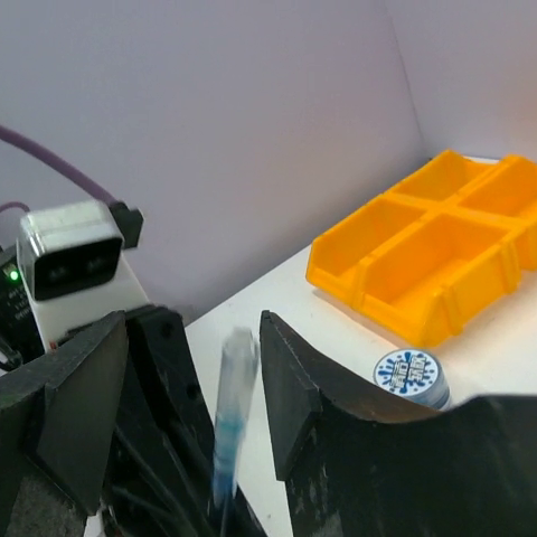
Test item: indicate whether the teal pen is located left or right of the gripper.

Right

